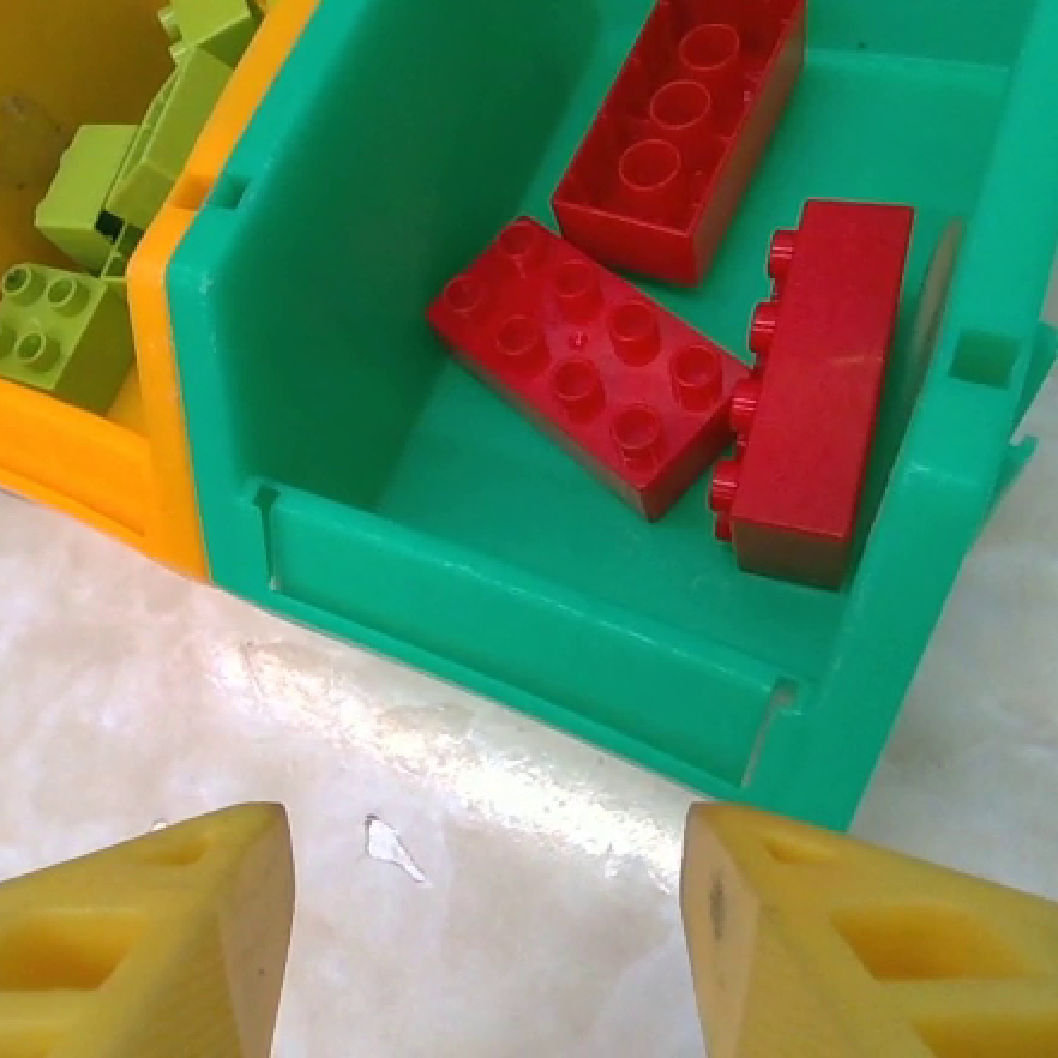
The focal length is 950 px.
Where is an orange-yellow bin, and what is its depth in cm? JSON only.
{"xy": [10, 29], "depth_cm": 22.8}
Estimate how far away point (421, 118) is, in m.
0.180
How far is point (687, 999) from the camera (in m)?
0.162
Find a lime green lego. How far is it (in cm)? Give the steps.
Pixel: (75, 221)
Endpoints: (65, 252), (111, 126)
Apparent size = √((111 − 65)² + (252 − 126)²) = 134 px
Real size ≈ 3.4 cm
Depth = focal length × real size ÷ apparent size = 950 × 3.4 ÷ 134 = 24.1 cm
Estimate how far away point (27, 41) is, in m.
0.233
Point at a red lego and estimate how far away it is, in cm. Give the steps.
Pixel: (651, 190)
Endpoints: (613, 84), (759, 157)
Apparent size = √((759 − 613)² + (157 − 84)²) = 163 px
Real size ≈ 3.5 cm
Depth = focal length × real size ÷ apparent size = 950 × 3.5 ÷ 163 = 20.4 cm
